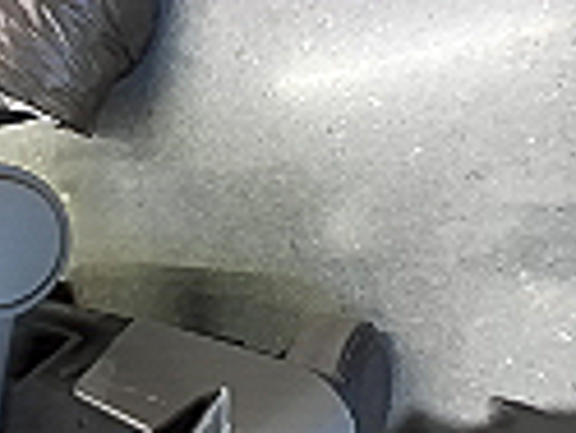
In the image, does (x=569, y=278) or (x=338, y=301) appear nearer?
(x=569, y=278)

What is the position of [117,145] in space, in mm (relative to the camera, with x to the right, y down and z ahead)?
(-274, -115, 677)

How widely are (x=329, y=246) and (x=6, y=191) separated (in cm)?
31.0

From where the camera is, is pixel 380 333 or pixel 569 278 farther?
pixel 380 333

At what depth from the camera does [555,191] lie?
0.36 m

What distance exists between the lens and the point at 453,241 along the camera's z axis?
406mm

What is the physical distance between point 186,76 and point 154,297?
33.0 cm

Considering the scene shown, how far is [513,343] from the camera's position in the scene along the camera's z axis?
1.244 ft

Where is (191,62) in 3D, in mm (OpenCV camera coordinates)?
(-135, -217, 588)

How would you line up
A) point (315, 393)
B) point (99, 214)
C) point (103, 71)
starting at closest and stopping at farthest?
point (315, 393) → point (103, 71) → point (99, 214)

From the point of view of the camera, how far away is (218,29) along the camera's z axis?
22.16 inches

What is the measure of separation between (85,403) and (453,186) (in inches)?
14.23

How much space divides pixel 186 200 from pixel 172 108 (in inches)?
5.40

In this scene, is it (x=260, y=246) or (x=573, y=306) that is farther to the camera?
(x=260, y=246)

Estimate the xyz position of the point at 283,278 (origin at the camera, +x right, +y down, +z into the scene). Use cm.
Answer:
(-0.5, 7.7, 51.2)

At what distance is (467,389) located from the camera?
39.9cm

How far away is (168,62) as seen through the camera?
0.61 meters

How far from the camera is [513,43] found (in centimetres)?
38.0

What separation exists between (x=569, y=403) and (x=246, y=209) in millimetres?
391

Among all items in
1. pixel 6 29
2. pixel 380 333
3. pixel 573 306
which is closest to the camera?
pixel 573 306

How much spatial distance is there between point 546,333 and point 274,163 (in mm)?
338

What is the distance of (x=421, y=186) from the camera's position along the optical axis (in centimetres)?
42.4

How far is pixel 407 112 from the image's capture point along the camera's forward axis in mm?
432
